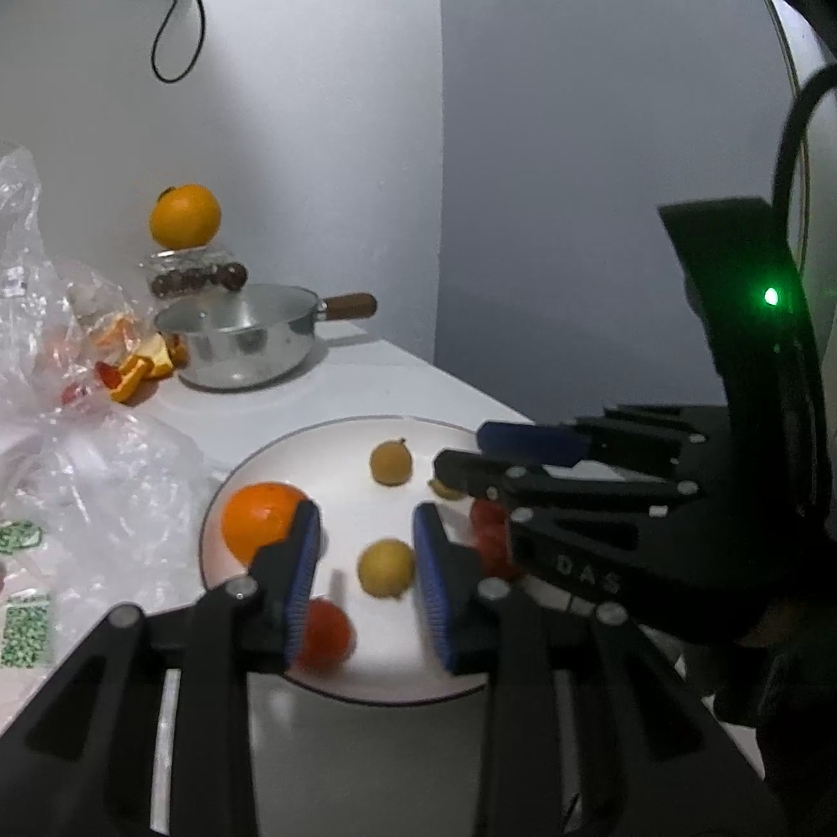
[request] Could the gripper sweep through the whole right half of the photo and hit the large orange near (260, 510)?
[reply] no
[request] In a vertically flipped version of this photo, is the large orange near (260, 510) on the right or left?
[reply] left
